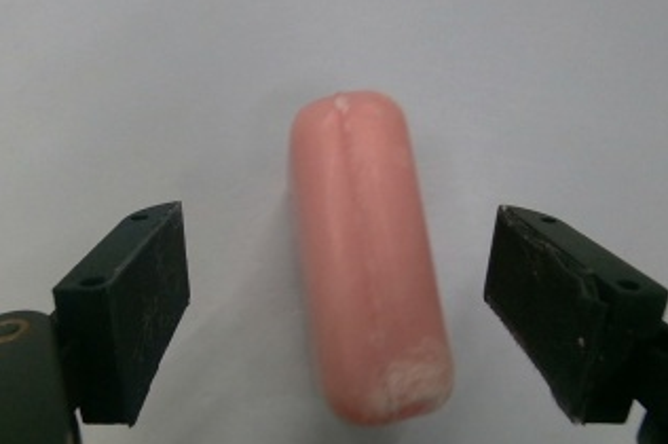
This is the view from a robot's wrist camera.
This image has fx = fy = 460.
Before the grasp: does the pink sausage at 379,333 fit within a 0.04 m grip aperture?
Yes.
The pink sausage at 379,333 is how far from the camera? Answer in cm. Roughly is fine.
10 cm.
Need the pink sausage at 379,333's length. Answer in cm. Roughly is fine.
7 cm.
